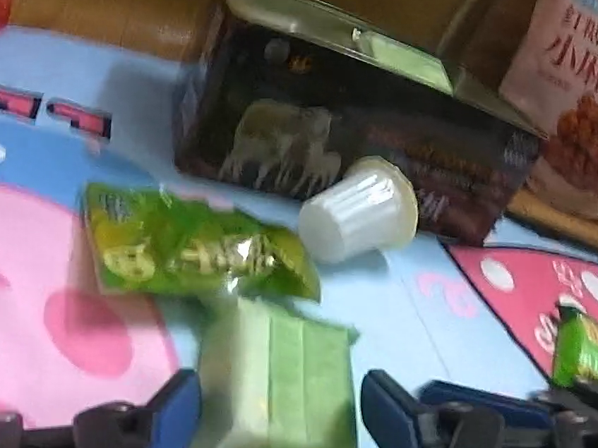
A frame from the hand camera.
<question>How far should the open black tin box at (348, 133) move left/right, up/down and forward/back, in the camera's frame, to reach where the pink snack bag at (594, 80) is? (Unit: cm)</question>
<answer>right 24.0 cm, up 9.6 cm, forward 13.4 cm</answer>
<question>Picture-wise, is the pink snack bag at (594, 80) up or down from the pale green snack packet?</question>
<answer>up</answer>
<question>From the viewpoint of the camera, is the bright green snack bag at (200, 252) to the right or left of the open black tin box at (348, 133)?</question>
<answer>left</answer>
<question>The pink snack bag at (594, 80) doesn't move. Which way, right or left, does the white ribbed cup need to travel in the image to reach it?</question>
<answer>right</answer>
<question>Toward the pale green snack packet: does the pink snack bag at (594, 80) go closer to the camera or farther from the camera?</question>
<answer>closer</answer>
<question>Going by the photo, to move the pink snack bag at (594, 80) to where the pale green snack packet is, would you go right or left?</question>
<answer>left</answer>
<question>Does the white ribbed cup have a width below 2.9 cm? Write 1 for yes and 0 for no.</question>
<answer>0</answer>
<question>The white ribbed cup doesn't move. Which direction in the frame, up or down, does the pale green snack packet have to travel to reach it?</question>
<answer>up</answer>
